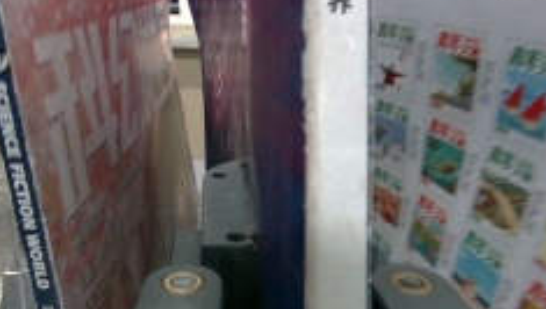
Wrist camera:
- range to pixel 54,98 (centimeters): 10.8
- depth diff pixel 496,84 - pixel 407,291 (centimeters): 11.6
- estimated depth of pixel 22,207 (centimeters): 10.1
- more distant of pixel 382,289 / pixel 142,219: pixel 142,219
- range to pixel 389,84 (centimeters): 23.9
